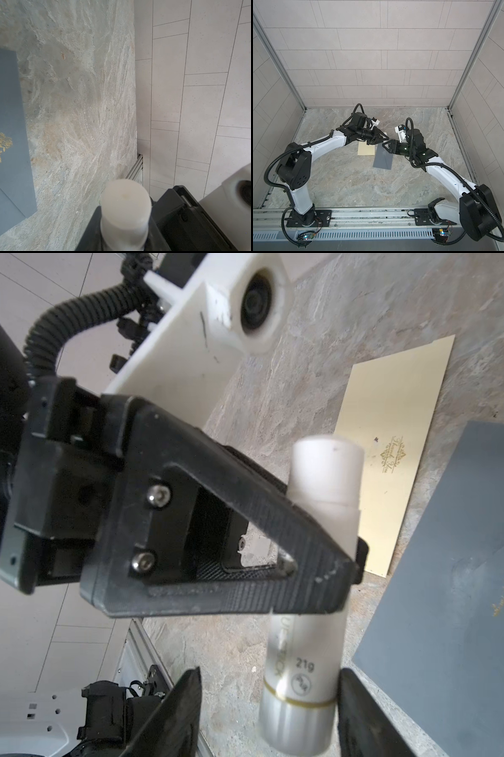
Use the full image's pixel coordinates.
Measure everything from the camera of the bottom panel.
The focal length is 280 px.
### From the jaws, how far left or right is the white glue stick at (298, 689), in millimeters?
12 right

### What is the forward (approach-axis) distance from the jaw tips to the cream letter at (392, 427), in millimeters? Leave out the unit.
236

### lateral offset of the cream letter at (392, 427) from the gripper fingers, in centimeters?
13.7 right

